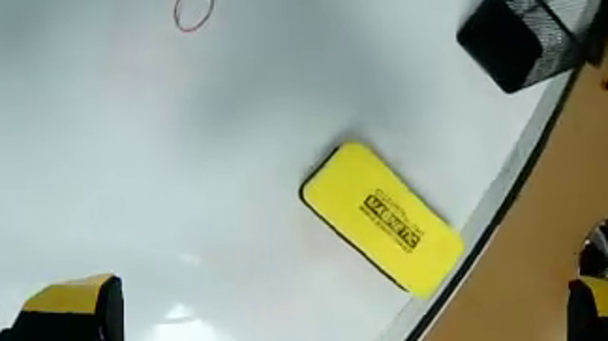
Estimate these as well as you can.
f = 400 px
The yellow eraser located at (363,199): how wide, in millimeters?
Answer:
48 millimeters.
